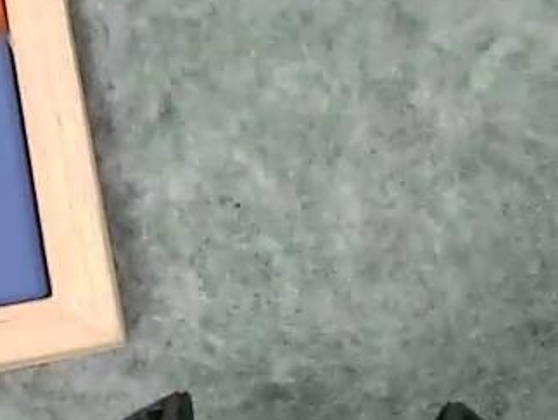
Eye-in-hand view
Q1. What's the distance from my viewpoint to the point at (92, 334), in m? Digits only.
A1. 0.136

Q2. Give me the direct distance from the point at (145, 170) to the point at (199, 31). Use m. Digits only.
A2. 0.030

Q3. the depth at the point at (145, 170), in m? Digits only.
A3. 0.148

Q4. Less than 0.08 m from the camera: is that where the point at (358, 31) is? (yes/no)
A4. No.

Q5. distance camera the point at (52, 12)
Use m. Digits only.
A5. 0.146

